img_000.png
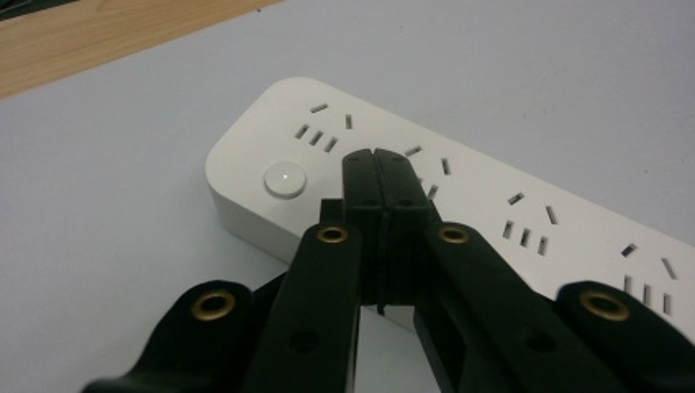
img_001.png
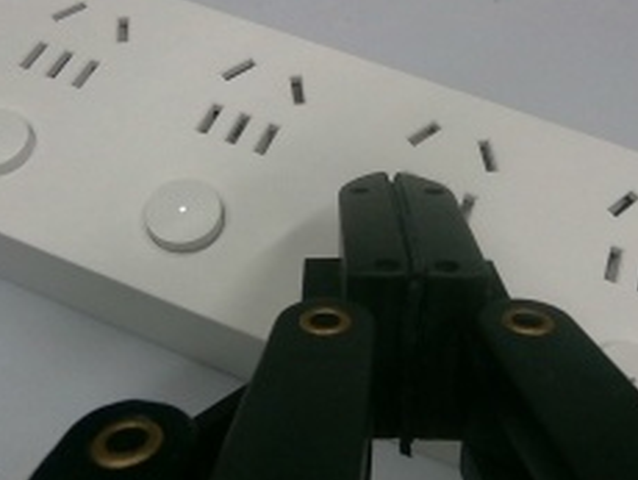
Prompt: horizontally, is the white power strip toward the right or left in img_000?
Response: right

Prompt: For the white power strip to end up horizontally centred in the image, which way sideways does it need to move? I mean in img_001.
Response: right

